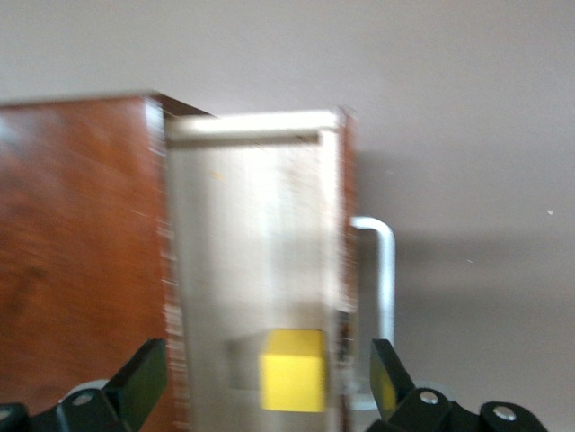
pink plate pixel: not in frame
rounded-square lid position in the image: can't see any rounded-square lid
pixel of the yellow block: (293, 370)
